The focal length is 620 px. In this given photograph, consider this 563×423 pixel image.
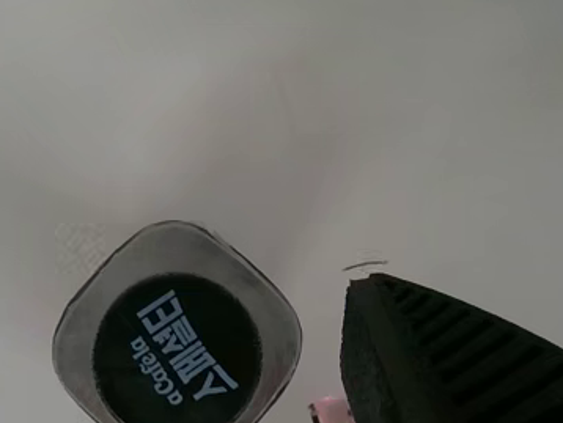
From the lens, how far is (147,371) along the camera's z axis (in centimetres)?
13.1

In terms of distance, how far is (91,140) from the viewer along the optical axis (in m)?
0.301

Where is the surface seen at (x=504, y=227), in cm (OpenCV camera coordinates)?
(11.3, 0.8, 32.9)

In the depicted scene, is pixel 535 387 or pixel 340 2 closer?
pixel 535 387

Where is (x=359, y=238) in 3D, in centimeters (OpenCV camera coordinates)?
(3.8, 1.4, 31.6)

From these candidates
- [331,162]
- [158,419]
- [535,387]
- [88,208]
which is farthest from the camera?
[331,162]

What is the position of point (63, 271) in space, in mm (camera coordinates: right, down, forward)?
(-107, 29, 290)

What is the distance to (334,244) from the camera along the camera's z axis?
1.028ft

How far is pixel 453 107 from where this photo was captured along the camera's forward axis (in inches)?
13.13

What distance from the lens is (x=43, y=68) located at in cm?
30.2

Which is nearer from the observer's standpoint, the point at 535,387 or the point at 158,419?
the point at 535,387

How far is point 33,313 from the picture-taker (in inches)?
11.22

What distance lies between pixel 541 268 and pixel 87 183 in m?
0.235

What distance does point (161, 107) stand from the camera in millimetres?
309

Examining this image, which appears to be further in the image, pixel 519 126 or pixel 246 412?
pixel 519 126

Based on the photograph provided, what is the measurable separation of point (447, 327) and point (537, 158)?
0.852ft

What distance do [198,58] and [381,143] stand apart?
0.338ft

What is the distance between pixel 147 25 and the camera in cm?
31.4

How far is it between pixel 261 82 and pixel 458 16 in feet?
0.366

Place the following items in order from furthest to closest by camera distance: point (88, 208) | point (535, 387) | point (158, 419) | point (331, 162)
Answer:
point (331, 162), point (88, 208), point (158, 419), point (535, 387)

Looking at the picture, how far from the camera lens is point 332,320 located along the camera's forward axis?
1.011ft

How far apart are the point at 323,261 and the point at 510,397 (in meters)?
0.225

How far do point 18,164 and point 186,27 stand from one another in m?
0.111
